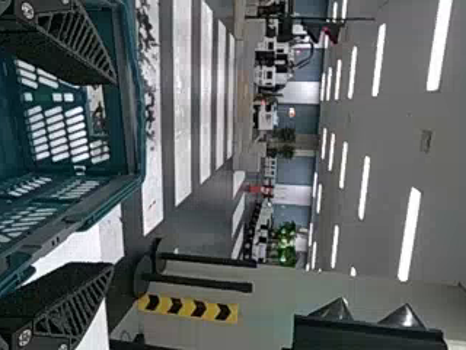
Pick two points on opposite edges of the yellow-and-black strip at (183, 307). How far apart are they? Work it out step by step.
True size ≈ 78.0 cm
Edges: (139, 301), (237, 315)
Size in pixels = √((237 − 139)² + (315 − 301)²) = 99 px
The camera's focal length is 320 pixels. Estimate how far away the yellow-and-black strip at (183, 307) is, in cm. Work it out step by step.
Distance from the camera = focal length × true size / size in pixels = 320 × 78.0 / 99 = 252.1 cm
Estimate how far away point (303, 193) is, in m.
13.393
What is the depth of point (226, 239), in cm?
639.2
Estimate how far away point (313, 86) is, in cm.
1270.0
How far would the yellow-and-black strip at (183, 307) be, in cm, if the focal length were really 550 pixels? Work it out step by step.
Distance from the camera = focal length × true size / size in pixels = 550 × 78.0 / 99 = 433.3 cm
